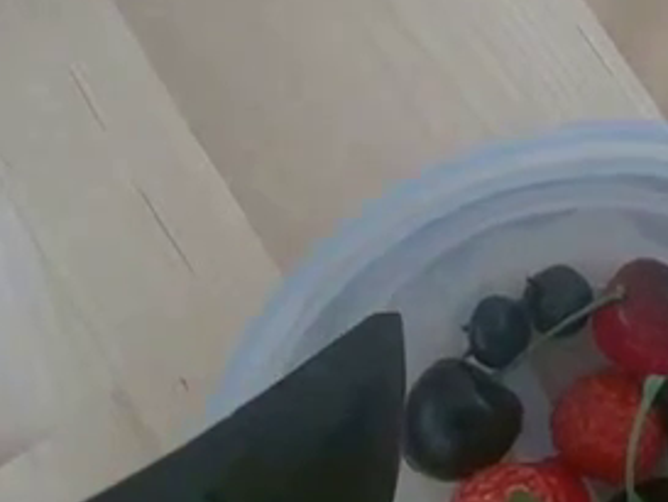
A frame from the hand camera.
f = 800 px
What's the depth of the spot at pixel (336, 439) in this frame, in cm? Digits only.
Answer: 7.8
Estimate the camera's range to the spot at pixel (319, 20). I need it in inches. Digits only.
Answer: 7.5
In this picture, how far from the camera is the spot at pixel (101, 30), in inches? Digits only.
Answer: 8.1
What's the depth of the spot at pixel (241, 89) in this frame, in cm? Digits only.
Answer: 19.5
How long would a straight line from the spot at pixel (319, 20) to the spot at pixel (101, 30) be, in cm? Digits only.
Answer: 5.4
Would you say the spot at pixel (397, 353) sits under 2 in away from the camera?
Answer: No.
